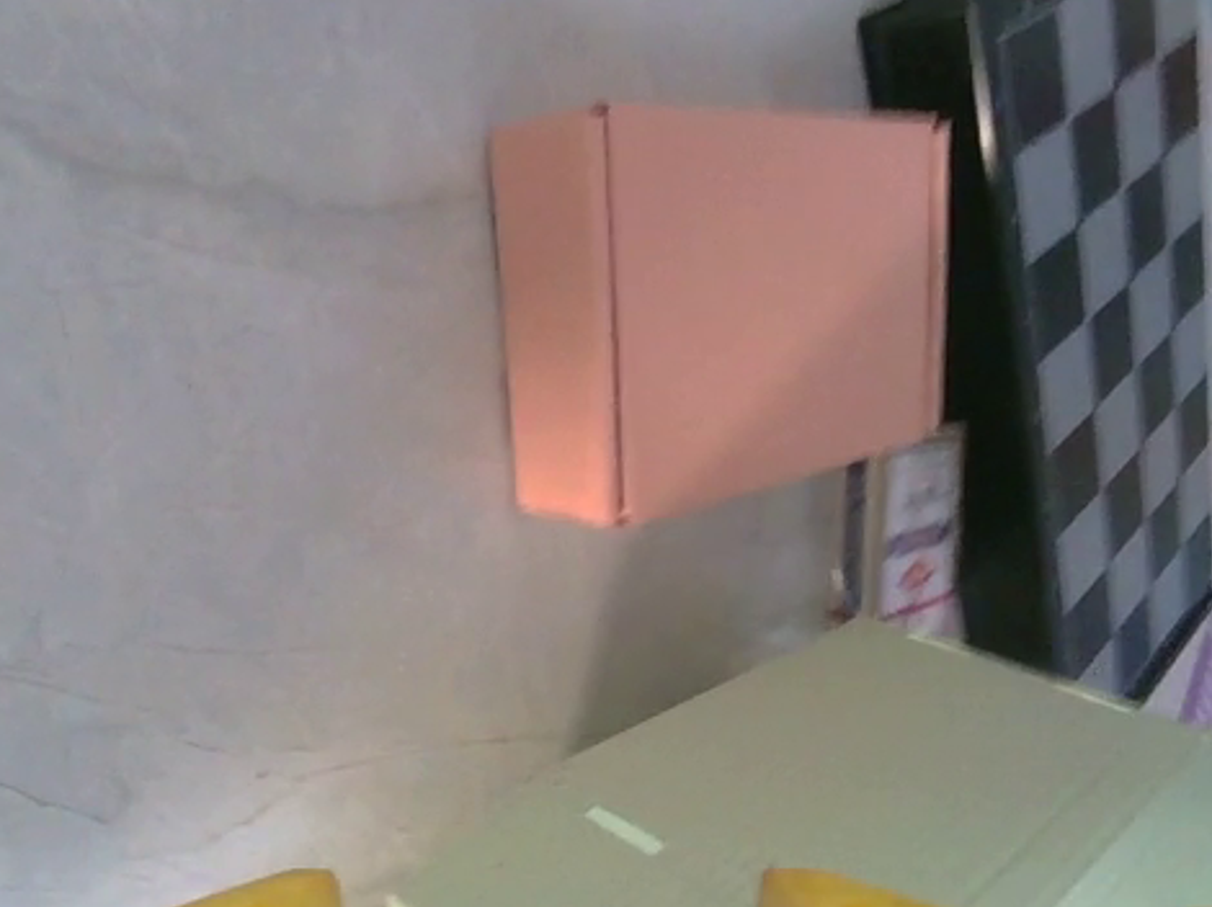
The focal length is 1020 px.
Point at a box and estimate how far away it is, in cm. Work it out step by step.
Location: (720, 274)
Edges: (718, 112), (718, 498)
Apparent size = 498 - 112 = 386 px
True size ≈ 10.1 cm
Depth = focal length · true size / apparent size = 1020 · 10.1 / 386 = 26.7 cm
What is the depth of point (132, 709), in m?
0.230
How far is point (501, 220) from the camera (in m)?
0.260
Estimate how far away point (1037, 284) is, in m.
0.376
